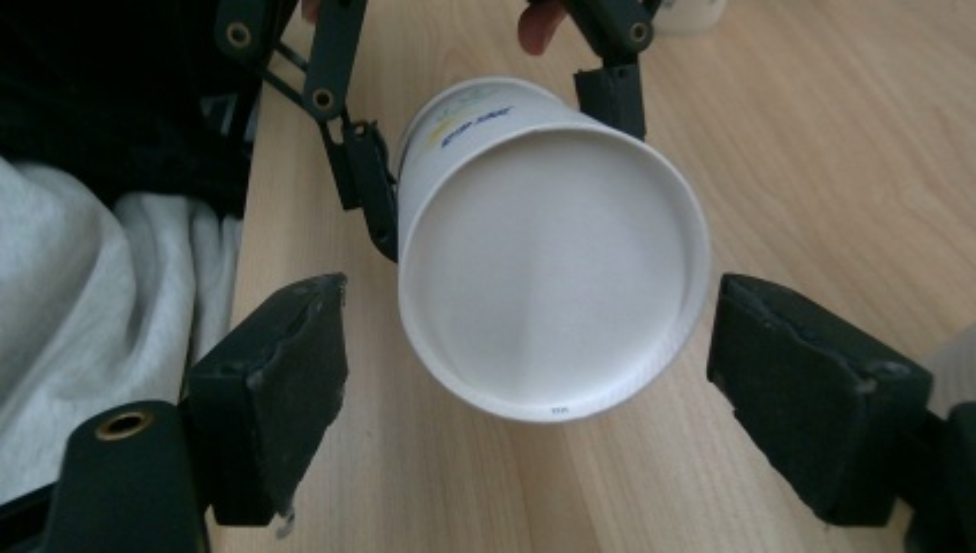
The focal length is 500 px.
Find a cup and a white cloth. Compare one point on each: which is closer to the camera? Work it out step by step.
Cup: pixel (558, 259), depth ≈ 8.9 cm
White cloth: pixel (116, 277), depth ≈ 22.6 cm
Compare the depths: 8.9 < 22.6
Closer: cup
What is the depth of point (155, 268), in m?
0.248
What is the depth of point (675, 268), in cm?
9.1
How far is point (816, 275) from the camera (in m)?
0.205
